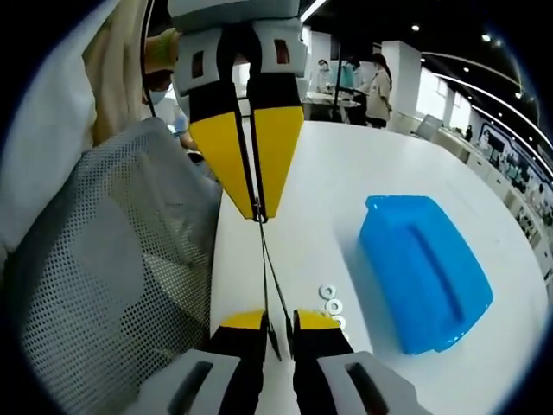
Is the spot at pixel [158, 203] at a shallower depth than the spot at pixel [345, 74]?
Yes

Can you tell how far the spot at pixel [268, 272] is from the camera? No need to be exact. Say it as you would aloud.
Eighteen centimetres

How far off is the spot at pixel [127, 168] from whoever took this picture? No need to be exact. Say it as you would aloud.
Thirteen centimetres

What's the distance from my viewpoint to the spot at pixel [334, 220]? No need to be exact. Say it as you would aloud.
Twenty-three centimetres

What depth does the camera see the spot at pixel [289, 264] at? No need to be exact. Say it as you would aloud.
Eighteen centimetres

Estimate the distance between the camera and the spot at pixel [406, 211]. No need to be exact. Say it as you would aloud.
Nineteen centimetres

